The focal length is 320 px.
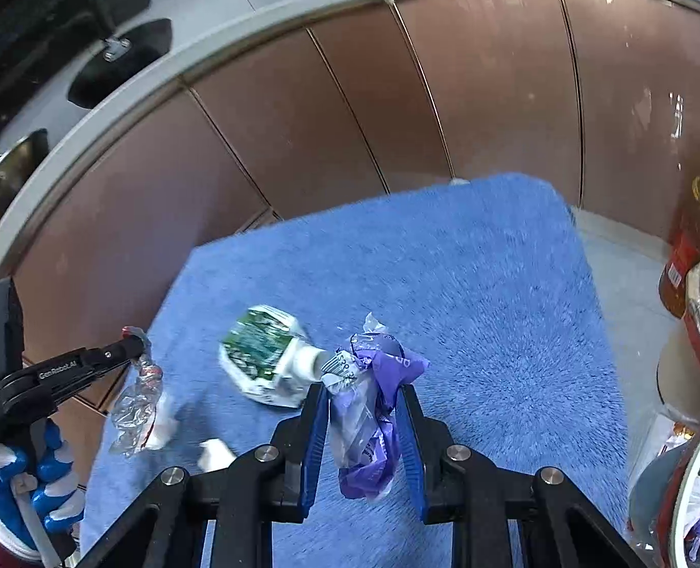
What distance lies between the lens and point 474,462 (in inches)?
2.61

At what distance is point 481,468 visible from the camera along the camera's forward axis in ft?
0.209

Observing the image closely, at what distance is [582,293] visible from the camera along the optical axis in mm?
188

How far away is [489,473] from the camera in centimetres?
6.2

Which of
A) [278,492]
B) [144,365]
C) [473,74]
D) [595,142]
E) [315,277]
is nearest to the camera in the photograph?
[278,492]

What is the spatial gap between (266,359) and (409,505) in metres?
0.153

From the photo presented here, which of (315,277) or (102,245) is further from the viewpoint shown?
(102,245)

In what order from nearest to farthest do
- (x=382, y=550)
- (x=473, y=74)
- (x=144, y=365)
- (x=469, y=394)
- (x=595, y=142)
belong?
(x=382, y=550)
(x=469, y=394)
(x=144, y=365)
(x=595, y=142)
(x=473, y=74)

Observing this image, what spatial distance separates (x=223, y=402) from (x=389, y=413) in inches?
8.42

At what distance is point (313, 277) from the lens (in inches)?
12.70

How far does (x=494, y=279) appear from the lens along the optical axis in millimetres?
231

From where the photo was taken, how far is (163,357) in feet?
1.170

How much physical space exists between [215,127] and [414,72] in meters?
0.574

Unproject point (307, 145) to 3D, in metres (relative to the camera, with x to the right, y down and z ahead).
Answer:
(-0.092, -0.297, 0.622)

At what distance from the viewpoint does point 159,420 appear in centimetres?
25.6

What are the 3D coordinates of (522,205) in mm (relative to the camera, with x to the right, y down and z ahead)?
(166, -81, 269)

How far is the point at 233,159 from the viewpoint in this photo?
53.2cm

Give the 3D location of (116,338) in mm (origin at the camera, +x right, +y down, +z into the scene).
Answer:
(-441, 89, 465)

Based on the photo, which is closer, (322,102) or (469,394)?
(469,394)

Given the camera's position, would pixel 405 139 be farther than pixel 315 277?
Yes

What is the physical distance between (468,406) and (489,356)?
37mm

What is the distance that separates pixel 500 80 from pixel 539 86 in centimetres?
10.3

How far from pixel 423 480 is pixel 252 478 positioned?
0.139ft
